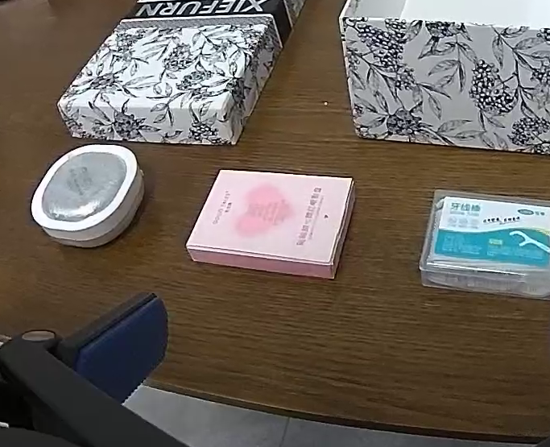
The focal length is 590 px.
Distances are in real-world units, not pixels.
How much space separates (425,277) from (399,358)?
1.96 inches

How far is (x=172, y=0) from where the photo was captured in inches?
21.52

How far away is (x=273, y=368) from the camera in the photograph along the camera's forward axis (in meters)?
0.326

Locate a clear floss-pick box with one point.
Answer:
(493, 242)

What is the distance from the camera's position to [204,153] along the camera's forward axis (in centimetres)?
45.0

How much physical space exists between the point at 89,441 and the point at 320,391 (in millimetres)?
259

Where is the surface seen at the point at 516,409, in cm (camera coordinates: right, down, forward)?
(11.9, 9.7, 27.7)

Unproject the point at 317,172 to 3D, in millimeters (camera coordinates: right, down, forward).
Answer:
(29, -35, 412)

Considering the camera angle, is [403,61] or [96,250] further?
[96,250]

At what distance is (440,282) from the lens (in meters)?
0.329

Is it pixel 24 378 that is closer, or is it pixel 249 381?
pixel 24 378

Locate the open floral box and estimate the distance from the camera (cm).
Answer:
[470, 75], 34.6 cm

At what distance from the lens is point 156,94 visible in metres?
0.448

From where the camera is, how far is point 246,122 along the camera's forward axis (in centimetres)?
46.0

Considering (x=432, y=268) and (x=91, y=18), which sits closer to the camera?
(x=432, y=268)

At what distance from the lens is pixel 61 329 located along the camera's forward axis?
37.3 centimetres

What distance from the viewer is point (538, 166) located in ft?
1.224

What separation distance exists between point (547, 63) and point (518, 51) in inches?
0.78

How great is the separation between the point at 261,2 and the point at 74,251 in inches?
10.65
